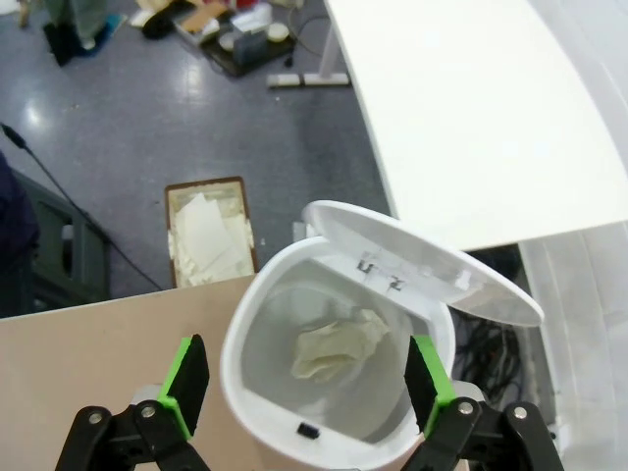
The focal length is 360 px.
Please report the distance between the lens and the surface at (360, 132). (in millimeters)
1460 mm

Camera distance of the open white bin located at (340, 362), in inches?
10 in

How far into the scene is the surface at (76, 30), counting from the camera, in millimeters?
1249 mm

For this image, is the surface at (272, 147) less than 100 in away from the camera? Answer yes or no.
yes

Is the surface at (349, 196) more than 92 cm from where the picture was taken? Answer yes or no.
yes

